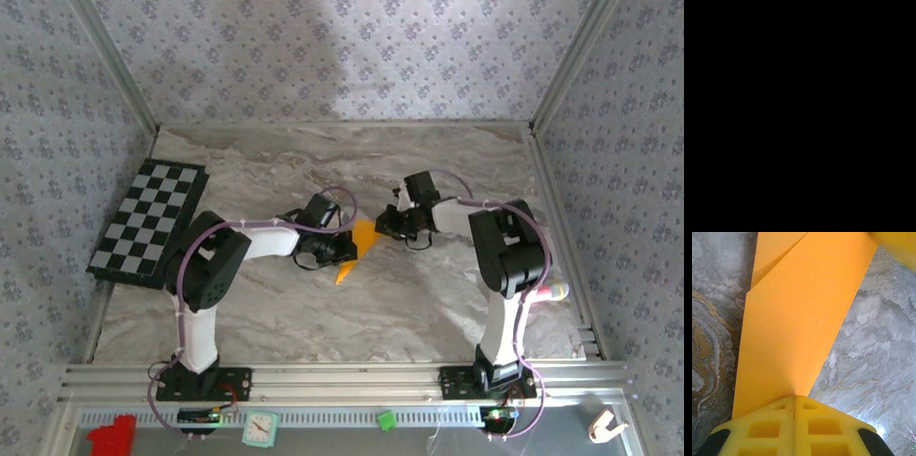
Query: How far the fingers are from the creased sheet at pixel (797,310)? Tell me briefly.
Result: roughly 0.046 metres
